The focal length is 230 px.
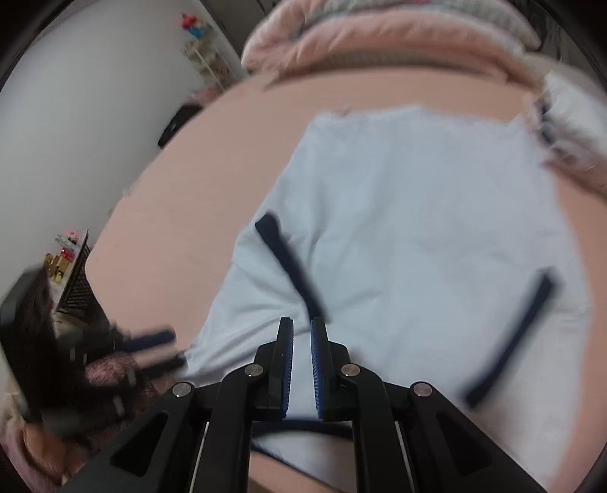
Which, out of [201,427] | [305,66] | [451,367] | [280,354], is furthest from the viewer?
[305,66]

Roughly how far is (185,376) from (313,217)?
0.192m

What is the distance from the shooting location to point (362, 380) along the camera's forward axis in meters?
0.066

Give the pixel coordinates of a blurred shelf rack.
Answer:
(205, 57)

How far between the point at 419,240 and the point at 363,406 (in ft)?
0.495

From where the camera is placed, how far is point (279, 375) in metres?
0.072

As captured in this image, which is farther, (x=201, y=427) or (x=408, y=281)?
(x=408, y=281)

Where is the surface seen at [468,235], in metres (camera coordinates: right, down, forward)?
(0.136, -0.022, 0.155)

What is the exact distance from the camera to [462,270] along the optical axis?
14.6 centimetres

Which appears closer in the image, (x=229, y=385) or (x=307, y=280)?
(x=229, y=385)

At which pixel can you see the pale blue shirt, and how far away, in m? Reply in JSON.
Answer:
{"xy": [417, 228], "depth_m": 0.176}

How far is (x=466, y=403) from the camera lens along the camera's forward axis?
0.339 ft

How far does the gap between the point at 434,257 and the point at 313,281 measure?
98 mm

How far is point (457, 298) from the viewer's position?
13.8 centimetres

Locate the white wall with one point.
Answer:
[95, 114]

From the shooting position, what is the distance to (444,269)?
0.501ft

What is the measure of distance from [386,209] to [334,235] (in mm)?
53

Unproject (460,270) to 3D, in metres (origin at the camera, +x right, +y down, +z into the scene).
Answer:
(0.119, 0.006, 0.146)

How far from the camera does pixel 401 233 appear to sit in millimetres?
179

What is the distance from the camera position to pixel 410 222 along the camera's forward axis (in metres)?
0.181
